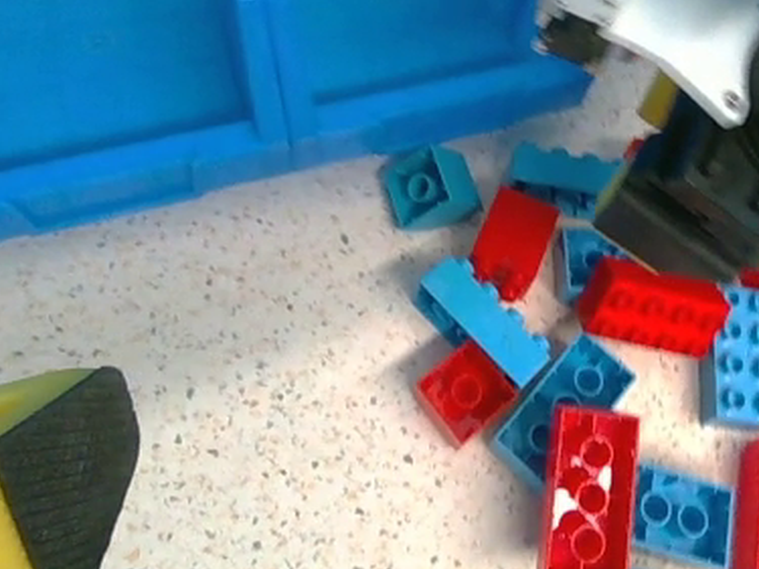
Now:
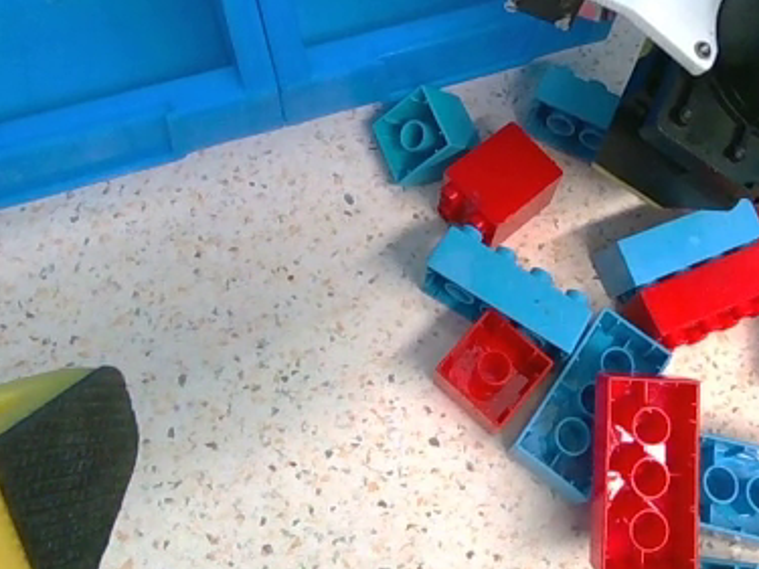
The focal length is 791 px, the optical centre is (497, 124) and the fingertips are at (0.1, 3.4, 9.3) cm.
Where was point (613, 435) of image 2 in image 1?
[563, 460]
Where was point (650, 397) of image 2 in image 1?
[598, 429]
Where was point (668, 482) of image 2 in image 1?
[607, 504]
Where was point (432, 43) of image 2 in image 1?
[429, 106]
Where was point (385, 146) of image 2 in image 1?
[394, 195]
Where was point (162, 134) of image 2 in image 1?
[186, 176]
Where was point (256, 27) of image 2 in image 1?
[274, 90]
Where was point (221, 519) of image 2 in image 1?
[218, 517]
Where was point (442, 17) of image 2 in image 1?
[441, 81]
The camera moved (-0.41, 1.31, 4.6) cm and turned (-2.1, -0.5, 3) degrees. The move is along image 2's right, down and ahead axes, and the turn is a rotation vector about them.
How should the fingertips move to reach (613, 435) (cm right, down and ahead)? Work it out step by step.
Match in image 1: (563, 460)
Lens distortion: small
Corrected for the turn = (563, 460) rotated by (2.1, 0.5, -3) degrees = (585, 423)
Shift in x = 585 - 613 = -28 px
Pixels from centre = 585 - 497 = 88 px
Depth = (focal length × move right - pixels from centre × move ahead) / shift = (791 × (-0.41) - 88 × 4.6) / (-28) = (-324.31 - 404.8) / (-28) = -729.11 / (-28) = 26.0 cm
Right of the camera = (x - centre x) × depth / focal length = (613 - 497) × 26.0 / 791 = 3.8 cm
Down from the camera = (y - centre y) × depth / focal length = (435 - 124) × 26.0 / 791 = 10.2 cm
From the fingertips = (right, down, depth) - fingertips = (3.8, 10.2, 26.0) - (0.1, 3.4, 9.3) = (3.7, 6.8, 16.7) cm
If I closed now, would that point be between the fingertips? no
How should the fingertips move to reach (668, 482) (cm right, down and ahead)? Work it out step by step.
Match in image 1: (607, 504)
Lens distortion: small
Corrected for the turn = (607, 504) rotated by (2.1, 0.5, -3) degrees = (631, 463)
Shift in x = 631 - 668 = -37 px
Pixels from centre = 631 - 497 = 134 px
Depth = (focal length × move right - pixels from centre × move ahead) / shift = (791 × (-0.41) - 134 × 4.6) / (-37) = (-324.31 - 616.4) / (-37) = -940.71 / (-37) = 25.4 cm
Right of the camera = (x - centre x) × depth / focal length = (668 - 497) × 25.4 / 791 = 5.5 cm
Down from the camera = (y - centre y) × depth / focal length = (482 - 124) × 25.4 / 791 = 11.5 cm
From the fingertips = (right, down, depth) - fingertips = (5.5, 11.5, 25.4) - (0.1, 3.4, 9.3) = (5.4, 8.1, 16.1) cm
If I closed now, would that point be between the fingertips? no
